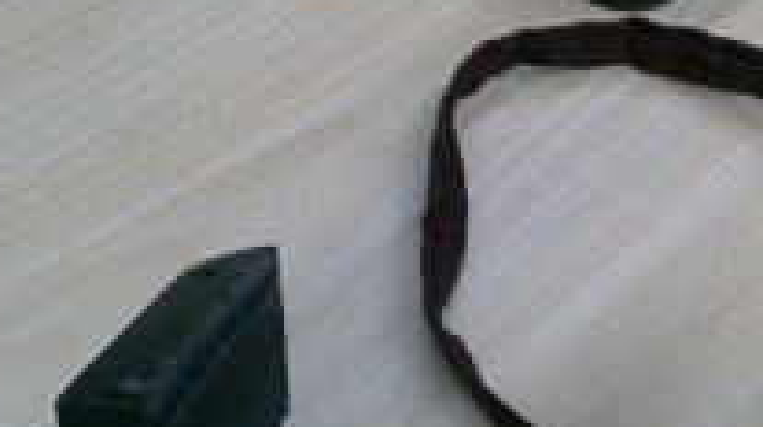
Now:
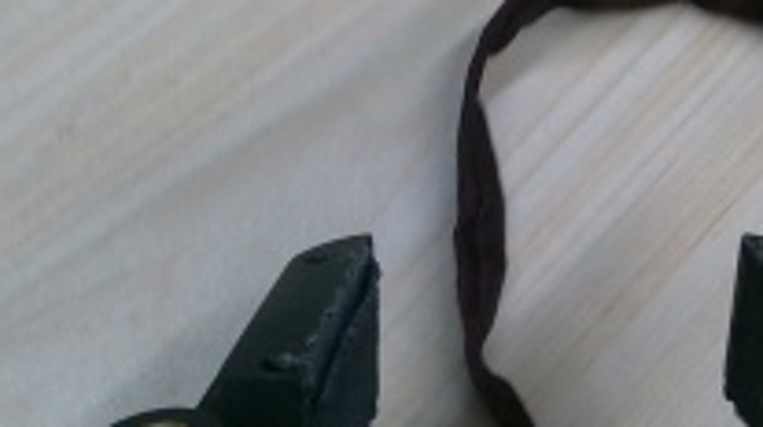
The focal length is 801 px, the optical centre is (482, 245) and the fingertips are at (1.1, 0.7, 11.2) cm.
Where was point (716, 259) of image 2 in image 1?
[637, 258]
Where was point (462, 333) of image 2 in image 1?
[424, 299]
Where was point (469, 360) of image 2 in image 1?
[430, 322]
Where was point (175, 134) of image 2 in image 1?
[213, 142]
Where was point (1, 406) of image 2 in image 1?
[55, 336]
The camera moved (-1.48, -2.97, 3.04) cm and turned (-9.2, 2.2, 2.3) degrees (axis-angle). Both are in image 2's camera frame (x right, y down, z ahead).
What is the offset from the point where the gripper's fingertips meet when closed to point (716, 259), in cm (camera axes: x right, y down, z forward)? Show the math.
Same point in image 1: (637, 258)
Lens distortion: small
Corrected for the turn = (637, 258) rotated by (9.2, -2.2, -2.3) degrees = (605, 123)
Parallax in y = 123 - 259 = -136 px
Pixels from centre = 123 - 245 = -122 px
Depth = (focal length · move down - pixels from centre · move ahead) / parallax = (801 · (-2.97) - (-122) · 3.04) / (-136) = (-2378.97 - (-370.88)) / (-136) = -2008.09 / (-136) = 14.8 cm
Right of the camera = (x - centre x) · depth / focal length = (716 - 482) · 14.8 / 801 = 4.3 cm
Down from the camera = (y - centre y) · depth / focal length = (259 - 245) · 14.8 / 801 = 0.3 cm
From the fingertips = (right, down, depth) - fingertips = (4.3, 0.3, 14.8) - (1.1, 0.7, 11.2) = (3.2, -0.4, 3.6) cm
Between the fingers? no
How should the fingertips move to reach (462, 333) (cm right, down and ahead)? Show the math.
Same point in image 1: (424, 299)
Lens distortion: small
Corrected for the turn = (424, 299) rotated by (9.2, -2.2, -2.3) degrees = (392, 173)
Parallax in y = 173 - 333 = -160 px
Pixels from centre = 173 - 245 = -72 px
Depth = (focal length · move down - pixels from centre · move ahead) / parallax = (801 · (-2.97) - (-72) · 3.04) / (-160) = (-2378.97 - (-218.88)) / (-160) = -2160.09 / (-160) = 13.5 cm
Right of the camera = (x - centre x) · depth / focal length = (462 - 482) · 13.5 / 801 = -0.3 cm
Down from the camera = (y - centre y) · depth / focal length = (333 - 245) · 13.5 / 801 = 1.5 cm
From the fingertips = (right, down, depth) - fingertips = (-0.3, 1.5, 13.5) - (1.1, 0.7, 11.2) = (-1.4, 0.8, 2.3) cm
Between the fingers? no
